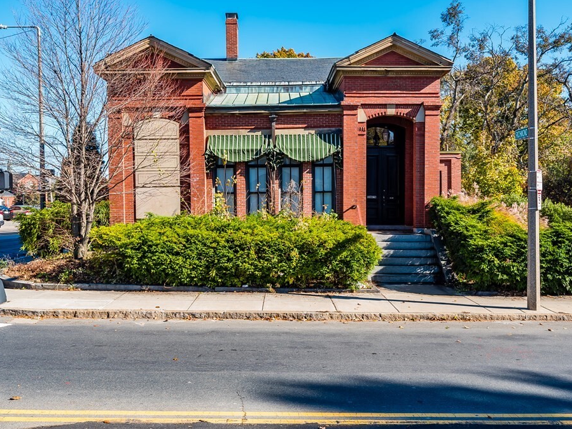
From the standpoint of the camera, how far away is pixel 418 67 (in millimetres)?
15367

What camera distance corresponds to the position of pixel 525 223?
43.6 ft

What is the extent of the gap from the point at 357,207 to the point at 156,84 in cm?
695

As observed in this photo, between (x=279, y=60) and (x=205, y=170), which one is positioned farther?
(x=279, y=60)

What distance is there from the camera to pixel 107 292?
36.7 ft

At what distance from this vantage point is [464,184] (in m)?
20.6

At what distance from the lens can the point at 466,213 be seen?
13219mm

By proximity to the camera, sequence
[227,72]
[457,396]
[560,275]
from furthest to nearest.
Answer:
[227,72], [560,275], [457,396]

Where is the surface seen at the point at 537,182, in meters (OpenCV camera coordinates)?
(4.90, -0.61, 9.68)

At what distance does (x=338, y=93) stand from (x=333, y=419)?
13.6 m

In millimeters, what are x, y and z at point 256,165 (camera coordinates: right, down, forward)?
(-966, -1593, 16096)

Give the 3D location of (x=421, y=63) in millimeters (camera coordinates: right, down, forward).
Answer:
(4226, -4713, 15523)

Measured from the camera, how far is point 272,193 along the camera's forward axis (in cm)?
1592

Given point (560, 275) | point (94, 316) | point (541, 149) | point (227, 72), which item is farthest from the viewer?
point (541, 149)

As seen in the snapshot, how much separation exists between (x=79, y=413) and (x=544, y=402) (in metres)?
4.77

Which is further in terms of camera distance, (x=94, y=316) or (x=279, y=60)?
(x=279, y=60)

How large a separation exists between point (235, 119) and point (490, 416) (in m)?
12.8

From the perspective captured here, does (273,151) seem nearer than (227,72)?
Yes

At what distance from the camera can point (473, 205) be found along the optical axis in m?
13.6

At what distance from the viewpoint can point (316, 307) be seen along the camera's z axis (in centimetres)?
1000

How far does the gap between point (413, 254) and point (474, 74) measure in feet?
65.2

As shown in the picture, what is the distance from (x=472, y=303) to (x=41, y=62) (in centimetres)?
1146

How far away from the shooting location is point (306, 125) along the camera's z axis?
16.0 meters
